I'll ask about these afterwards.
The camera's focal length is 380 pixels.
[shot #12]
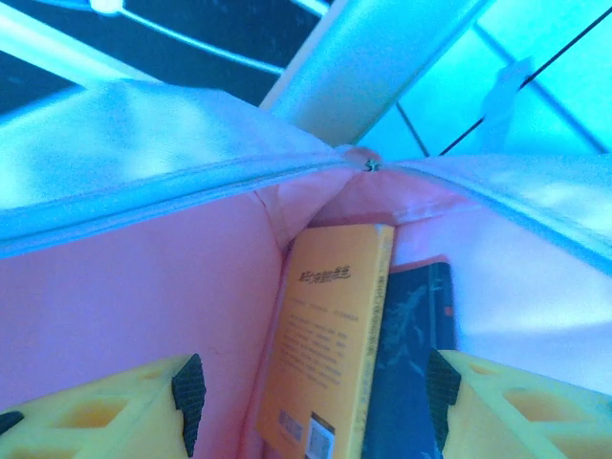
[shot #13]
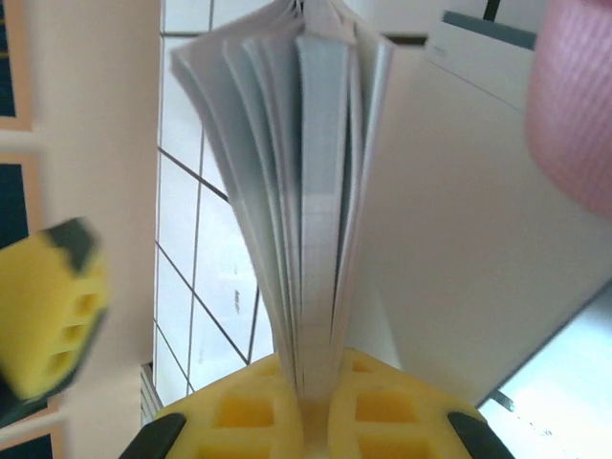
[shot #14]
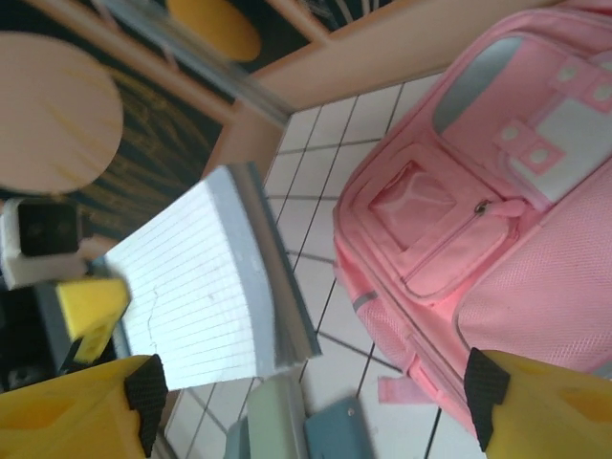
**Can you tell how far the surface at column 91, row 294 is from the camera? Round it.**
around 22 centimetres

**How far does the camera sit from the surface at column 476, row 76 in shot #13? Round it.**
around 11 centimetres

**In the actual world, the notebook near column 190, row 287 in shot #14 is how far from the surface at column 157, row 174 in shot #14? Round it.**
around 60 centimetres

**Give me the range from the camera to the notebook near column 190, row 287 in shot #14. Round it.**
around 19 centimetres

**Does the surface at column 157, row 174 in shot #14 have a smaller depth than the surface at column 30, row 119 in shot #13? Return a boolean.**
false

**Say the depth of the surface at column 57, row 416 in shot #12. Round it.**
around 6 centimetres

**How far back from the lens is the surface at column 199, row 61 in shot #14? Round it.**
around 74 centimetres

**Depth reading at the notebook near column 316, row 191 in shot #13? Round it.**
around 6 centimetres

